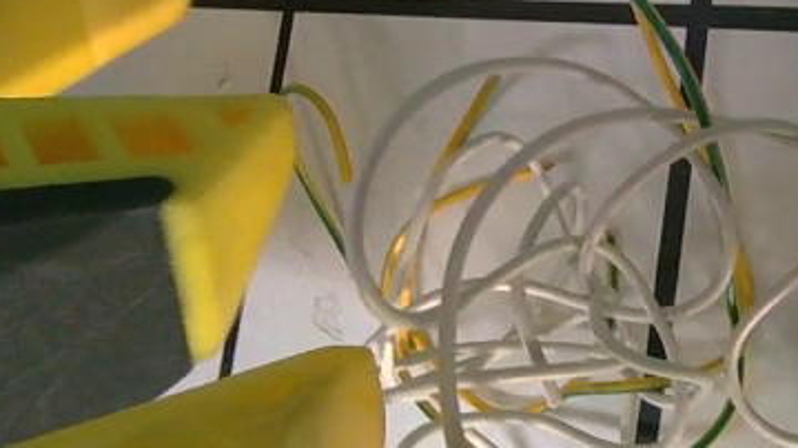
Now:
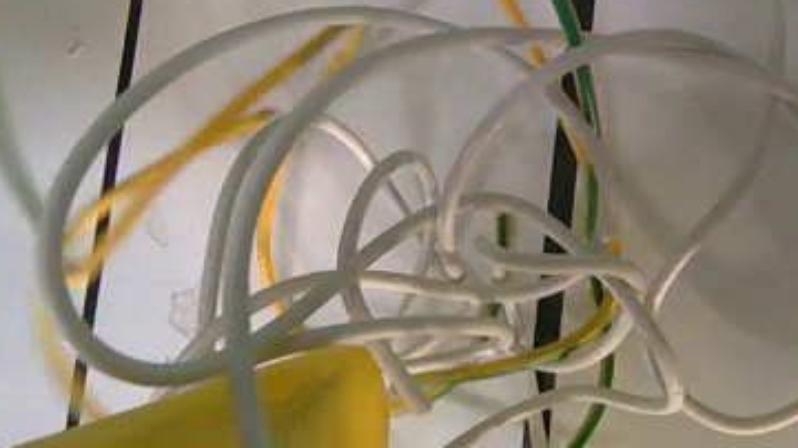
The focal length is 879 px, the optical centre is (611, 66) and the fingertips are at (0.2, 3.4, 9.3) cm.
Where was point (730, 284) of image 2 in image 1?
out of view
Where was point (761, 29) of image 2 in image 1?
out of view
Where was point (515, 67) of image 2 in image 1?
[653, 135]
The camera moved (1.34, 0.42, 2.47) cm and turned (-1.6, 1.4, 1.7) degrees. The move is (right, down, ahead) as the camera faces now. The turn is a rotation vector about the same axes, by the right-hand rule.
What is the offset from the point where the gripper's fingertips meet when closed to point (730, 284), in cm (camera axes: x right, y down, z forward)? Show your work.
In image 1: out of view, so can't triangulate
Estimated depth ≈ 10.5 cm
Right of the camera = (x - centre x) × depth / focal length = (730 - 611) × 10.5 / 879 = 1.4 cm
Down from the camera = (y - centre y) × depth / focal length = (284 - 66) × 10.5 / 879 = 2.6 cm
From the fingertips = (right, down, depth) - fingertips = (1.4, 2.6, 10.5) - (0.2, 3.4, 9.3) = (1.2, -0.8, 1.2) cm
Between the fingers? maybe
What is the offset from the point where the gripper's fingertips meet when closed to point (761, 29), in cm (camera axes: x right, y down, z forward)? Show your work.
In image 1: out of view, so can't triangulate
Estimated depth ≈ 10.7 cm
Right of the camera = (x - centre x) × depth / focal length = (761 - 611) × 10.7 / 879 = 1.8 cm
Down from the camera = (y - centre y) × depth / focal length = (29 - 66) × 10.7 / 879 = -0.5 cm
From the fingertips = (right, down, depth) - fingertips = (1.8, -0.5, 10.7) - (0.2, 3.4, 9.3) = (1.6, -3.9, 1.4) cm
Between the fingers? no
